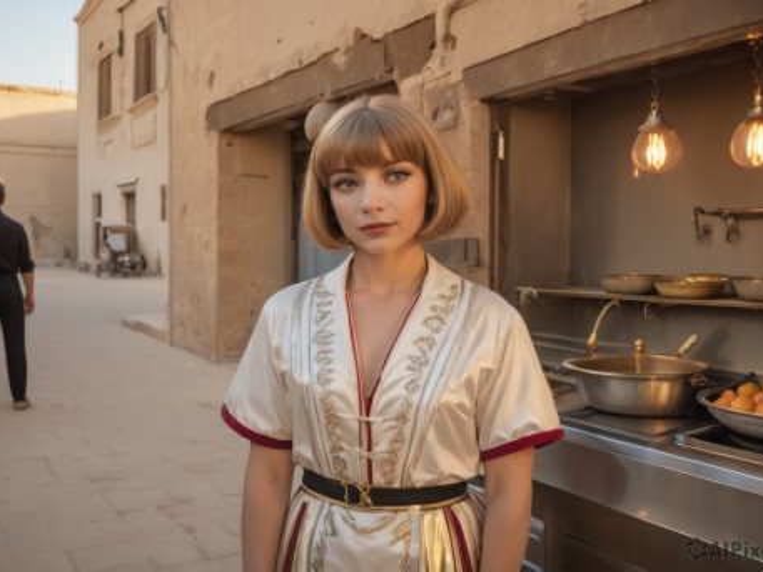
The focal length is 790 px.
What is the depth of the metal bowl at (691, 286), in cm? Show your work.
Edge pixels: (654, 288), (728, 285)
Physical span ≈ 30.2 cm
Span in pixels = sqrt((728 - 654)^2 + (288 - 285)^2) = 74 px
Distance from the camera = focal length * physical span / span in pixels = 790 * 30.2 / 74 = 322.4 cm
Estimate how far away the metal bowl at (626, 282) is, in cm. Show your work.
Edge pixels: (600, 283), (654, 284)
Physical span ≈ 24.1 cm
Span in pixels = sqrt((654 - 600)^2 + (284 - 283)^2) = 54 px
Distance from the camera = focal length * physical span / span in pixels = 790 * 24.1 / 54 = 352.6 cm
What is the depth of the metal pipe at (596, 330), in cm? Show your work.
Edge pixels: (612, 299), (588, 353)
Physical span ≈ 24.9 cm
Span in pixels = sqrt((612 - 588)^2 + (353 - 299)^2) = 59 px
Distance from the camera = focal length * physical span / span in pixels = 790 * 24.9 / 59 = 333.4 cm
